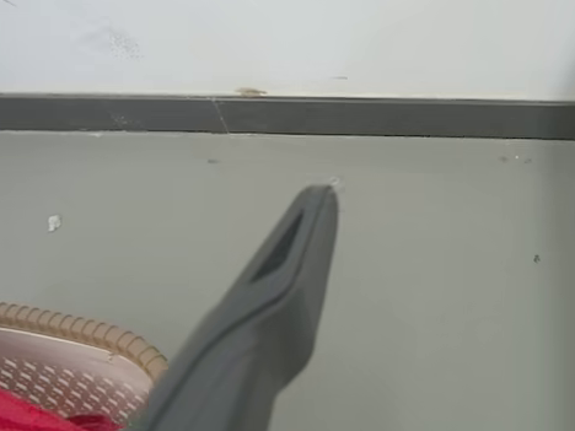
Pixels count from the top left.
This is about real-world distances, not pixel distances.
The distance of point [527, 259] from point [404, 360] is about twelve centimetres.
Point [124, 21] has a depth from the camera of fifty-one centimetres.
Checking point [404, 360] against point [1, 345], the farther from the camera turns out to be point [404, 360].
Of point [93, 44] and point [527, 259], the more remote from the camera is point [93, 44].
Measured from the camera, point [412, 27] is forty-four centimetres away.
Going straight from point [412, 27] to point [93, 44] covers twenty-seven centimetres.
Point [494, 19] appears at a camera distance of forty-two centimetres.
